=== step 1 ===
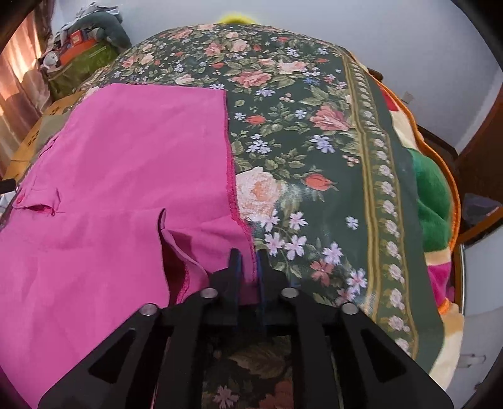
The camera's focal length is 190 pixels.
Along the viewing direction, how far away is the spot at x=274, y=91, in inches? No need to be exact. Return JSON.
{"result_in": 9}
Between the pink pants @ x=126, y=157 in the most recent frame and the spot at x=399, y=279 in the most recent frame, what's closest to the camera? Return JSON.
{"result": "spot at x=399, y=279 in the most recent frame"}
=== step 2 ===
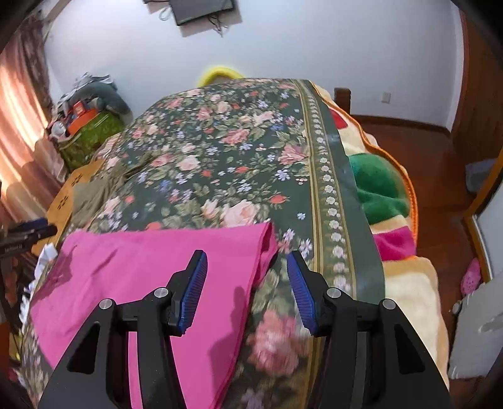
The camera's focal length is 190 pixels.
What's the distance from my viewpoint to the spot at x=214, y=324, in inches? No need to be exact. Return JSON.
{"result_in": 6}
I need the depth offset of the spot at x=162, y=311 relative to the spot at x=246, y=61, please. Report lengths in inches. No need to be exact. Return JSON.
{"result_in": -39}
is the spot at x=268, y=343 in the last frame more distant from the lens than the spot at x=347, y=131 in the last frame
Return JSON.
{"result": false}
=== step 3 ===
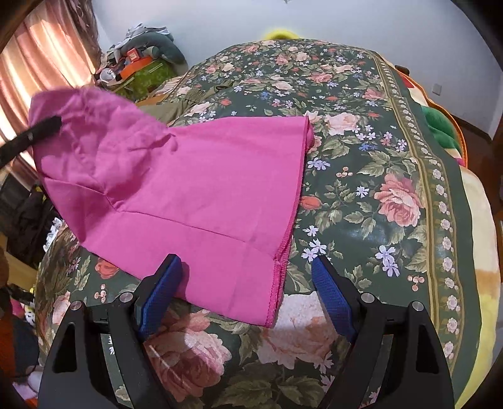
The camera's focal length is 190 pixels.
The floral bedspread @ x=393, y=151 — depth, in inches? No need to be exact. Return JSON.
{"result_in": 7}
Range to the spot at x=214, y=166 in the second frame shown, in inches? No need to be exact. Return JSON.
{"result_in": 14}
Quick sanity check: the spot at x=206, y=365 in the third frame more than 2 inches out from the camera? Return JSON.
{"result": true}
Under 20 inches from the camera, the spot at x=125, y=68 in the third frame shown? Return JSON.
{"result": false}
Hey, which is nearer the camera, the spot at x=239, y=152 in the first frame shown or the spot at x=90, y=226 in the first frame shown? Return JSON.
{"result": "spot at x=90, y=226 in the first frame shown"}
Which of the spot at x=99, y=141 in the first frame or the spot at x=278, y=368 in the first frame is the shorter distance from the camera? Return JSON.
{"result": "spot at x=278, y=368 in the first frame"}
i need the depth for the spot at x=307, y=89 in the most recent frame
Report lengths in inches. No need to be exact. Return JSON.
{"result_in": 14}
